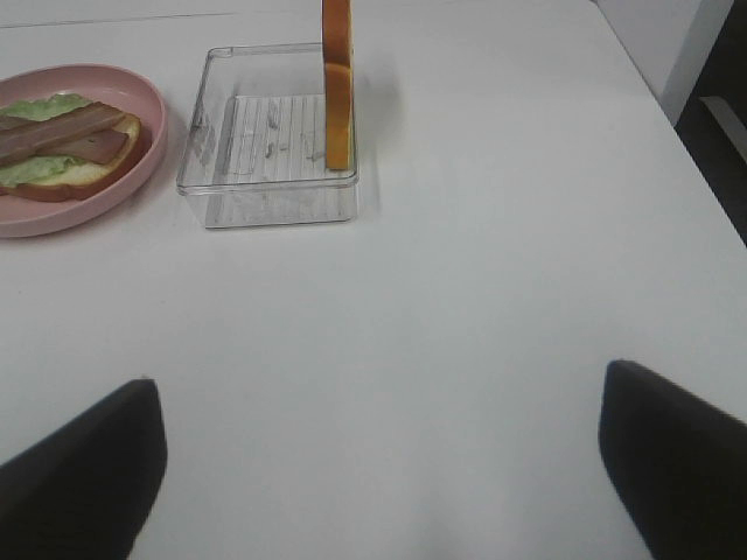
Q: How much further along its pointing direction must the tool tip go to reach the level of the slice @ (84, 180)? Answer in centimetres.
A: 35.8 cm
Q: how far left-right is the slice @ (84, 180) relative to the hand
Answer in centimetres.
A: left by 22.0 cm
